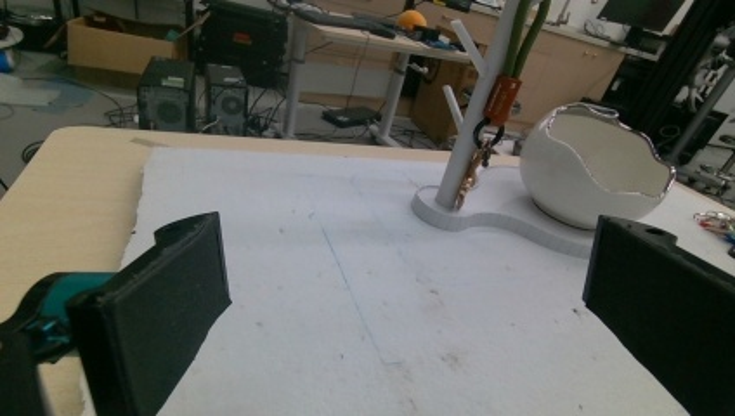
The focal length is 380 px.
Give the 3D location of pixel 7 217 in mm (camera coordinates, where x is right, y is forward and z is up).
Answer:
(-252, 261, -7)

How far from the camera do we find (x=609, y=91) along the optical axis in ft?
10.91

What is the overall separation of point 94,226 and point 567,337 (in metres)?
0.35

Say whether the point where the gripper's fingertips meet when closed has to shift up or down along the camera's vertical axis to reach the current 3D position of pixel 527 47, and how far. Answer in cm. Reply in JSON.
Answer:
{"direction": "up", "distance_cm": 12.6}

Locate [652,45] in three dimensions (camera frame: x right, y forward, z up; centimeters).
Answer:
(256.8, 336.8, 146.2)

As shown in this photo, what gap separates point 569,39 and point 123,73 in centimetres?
309.4

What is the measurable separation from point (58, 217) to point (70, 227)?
1.7 centimetres

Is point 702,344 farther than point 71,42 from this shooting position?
No

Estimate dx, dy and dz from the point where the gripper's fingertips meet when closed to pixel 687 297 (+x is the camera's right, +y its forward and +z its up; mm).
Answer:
(48, -47, -9)

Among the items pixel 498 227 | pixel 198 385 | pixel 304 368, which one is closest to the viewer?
pixel 198 385

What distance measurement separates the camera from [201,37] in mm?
2397

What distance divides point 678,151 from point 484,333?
387.9 centimetres

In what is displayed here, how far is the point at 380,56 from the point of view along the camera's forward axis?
81.11 inches

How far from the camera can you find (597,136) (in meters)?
0.40

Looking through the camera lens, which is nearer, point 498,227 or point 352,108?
point 498,227

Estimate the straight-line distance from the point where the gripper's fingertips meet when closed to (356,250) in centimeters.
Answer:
17.6

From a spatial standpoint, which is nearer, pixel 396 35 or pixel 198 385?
pixel 198 385

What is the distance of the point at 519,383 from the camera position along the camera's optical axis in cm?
21.6

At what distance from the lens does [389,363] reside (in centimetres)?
20.9

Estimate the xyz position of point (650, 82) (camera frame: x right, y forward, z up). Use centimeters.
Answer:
(97.7, 128.9, 43.4)

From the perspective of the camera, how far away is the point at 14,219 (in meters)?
0.26

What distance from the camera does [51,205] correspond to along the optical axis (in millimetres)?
280

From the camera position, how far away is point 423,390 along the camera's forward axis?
199mm

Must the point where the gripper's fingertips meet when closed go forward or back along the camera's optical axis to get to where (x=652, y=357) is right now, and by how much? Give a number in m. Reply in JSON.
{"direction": "back", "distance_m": 0.038}

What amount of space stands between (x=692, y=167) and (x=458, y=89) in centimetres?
253.5

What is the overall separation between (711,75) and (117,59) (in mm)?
4270

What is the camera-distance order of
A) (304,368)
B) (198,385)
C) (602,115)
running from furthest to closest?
(602,115) → (304,368) → (198,385)
